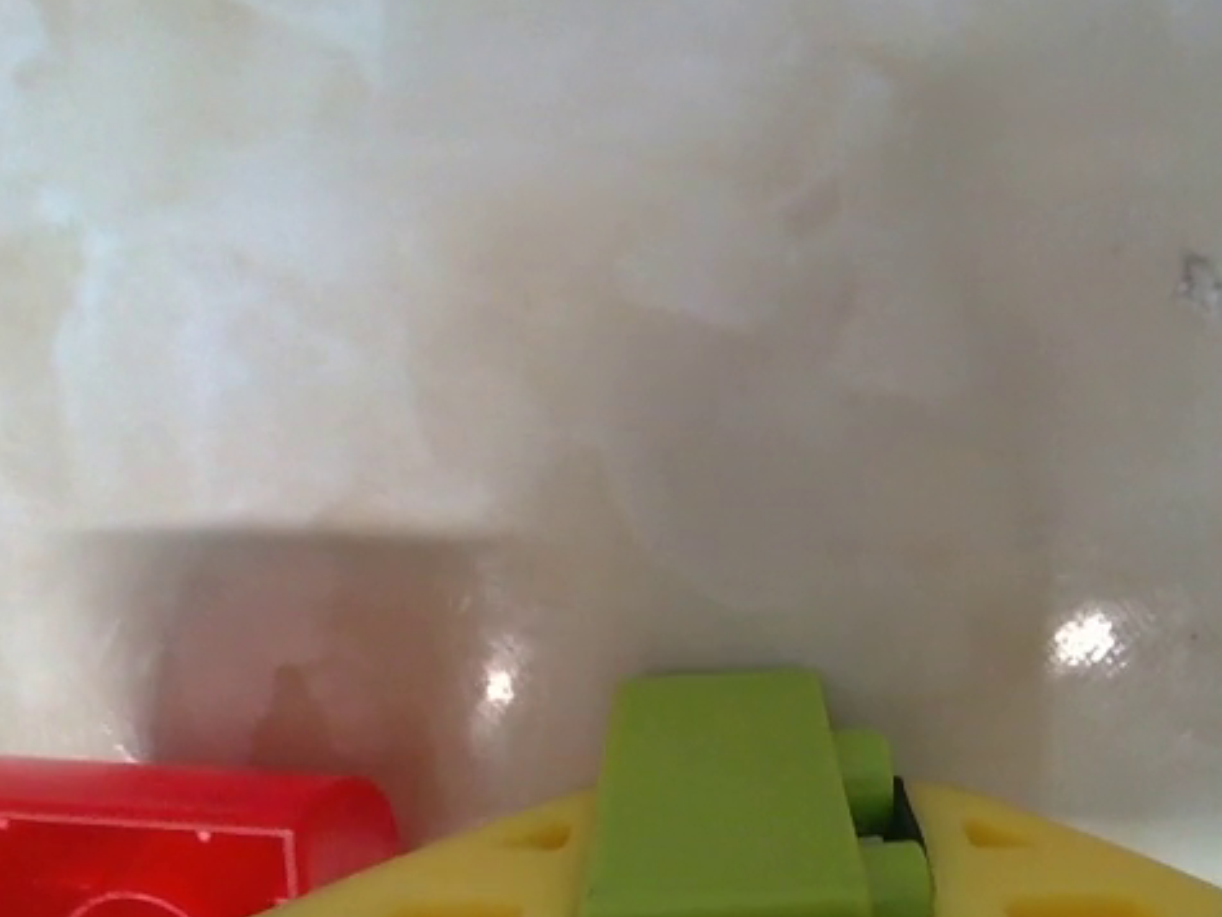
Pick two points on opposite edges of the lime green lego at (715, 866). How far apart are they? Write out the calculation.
Physical size: about 2.4 cm
Opposite edges: (589, 866), (928, 866)
Size in pixels = 928 - 589 = 339 px
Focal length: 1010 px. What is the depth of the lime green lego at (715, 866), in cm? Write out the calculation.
Distance from the camera = focal length * physical size / size in pixels = 1010 * 2.4 / 339 = 7.2 cm
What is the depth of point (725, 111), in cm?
8.4
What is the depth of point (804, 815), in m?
0.075
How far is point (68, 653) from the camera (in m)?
0.099
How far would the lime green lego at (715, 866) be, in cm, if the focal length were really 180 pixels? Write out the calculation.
Distance from the camera = focal length * physical size / size in pixels = 180 * 2.4 / 339 = 1.3 cm
